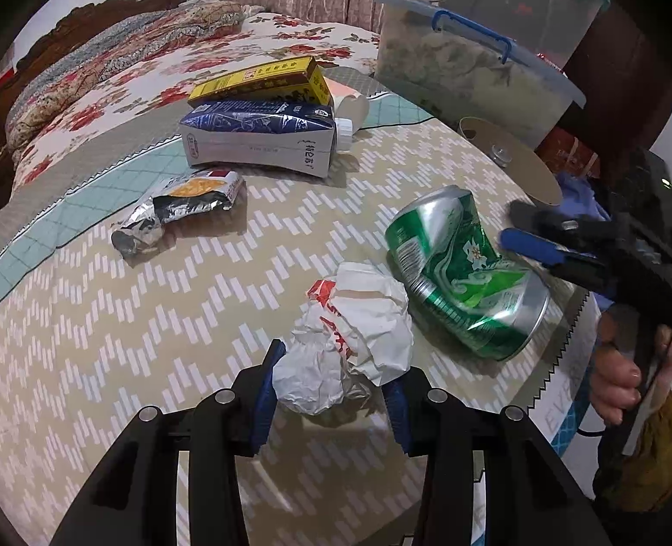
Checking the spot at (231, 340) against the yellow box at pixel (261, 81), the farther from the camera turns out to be the yellow box at pixel (261, 81).
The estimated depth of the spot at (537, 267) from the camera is 197 millimeters.
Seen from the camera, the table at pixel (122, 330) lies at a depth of 116 millimeters.
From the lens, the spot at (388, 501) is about 97 millimeters away.
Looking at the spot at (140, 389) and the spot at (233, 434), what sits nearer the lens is the spot at (233, 434).
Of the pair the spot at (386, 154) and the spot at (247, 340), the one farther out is the spot at (386, 154).
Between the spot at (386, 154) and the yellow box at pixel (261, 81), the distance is 135 millimeters.
